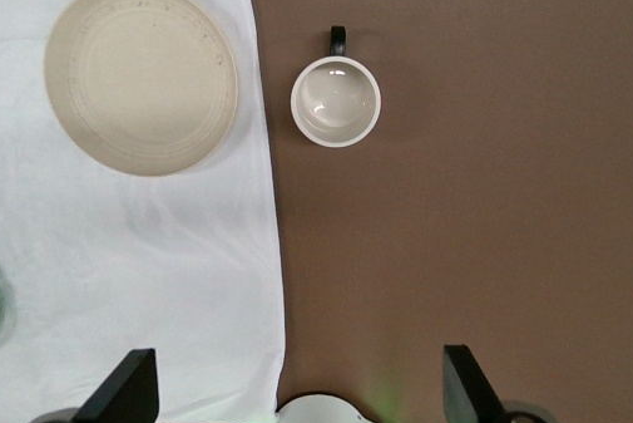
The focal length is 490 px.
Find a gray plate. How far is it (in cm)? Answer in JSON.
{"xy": [141, 77], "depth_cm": 58.9}
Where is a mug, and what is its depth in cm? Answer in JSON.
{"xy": [335, 102], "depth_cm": 59.6}
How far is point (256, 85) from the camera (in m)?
0.59
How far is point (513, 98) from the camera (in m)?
0.59
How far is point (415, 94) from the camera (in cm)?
59.5
